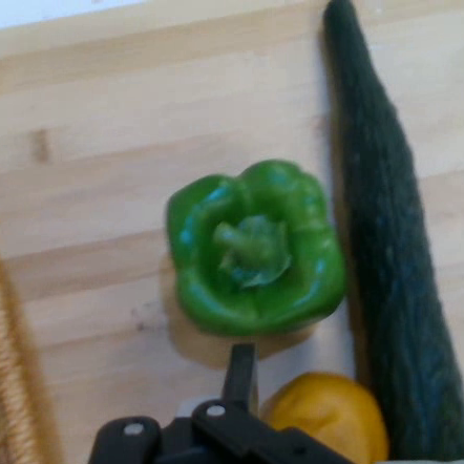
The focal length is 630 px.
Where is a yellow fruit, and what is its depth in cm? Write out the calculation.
Pixel: (328, 417)
Endpoints: (281, 389), (386, 436)
Size in the image = √((386 − 281)² + (436 − 389)²) = 115 px
Actual size ≈ 4.8 cm
Depth = focal length × actual size ÷ size in the image = 630 × 4.8 ÷ 115 = 26.3 cm
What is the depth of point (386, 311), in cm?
27.9
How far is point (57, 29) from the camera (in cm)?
37.5
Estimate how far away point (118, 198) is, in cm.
33.8
